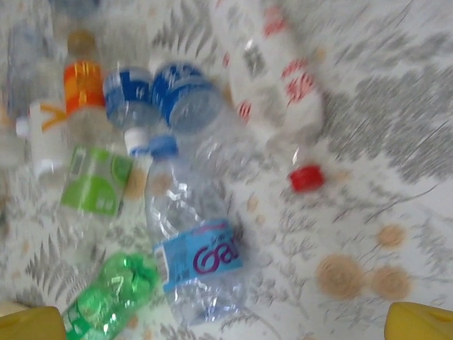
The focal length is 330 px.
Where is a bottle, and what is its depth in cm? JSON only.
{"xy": [189, 229], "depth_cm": 30.5}
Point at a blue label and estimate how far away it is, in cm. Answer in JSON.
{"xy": [203, 251], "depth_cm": 29.4}
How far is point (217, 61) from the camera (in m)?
0.384
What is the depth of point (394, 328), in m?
0.090
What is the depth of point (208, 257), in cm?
29.1
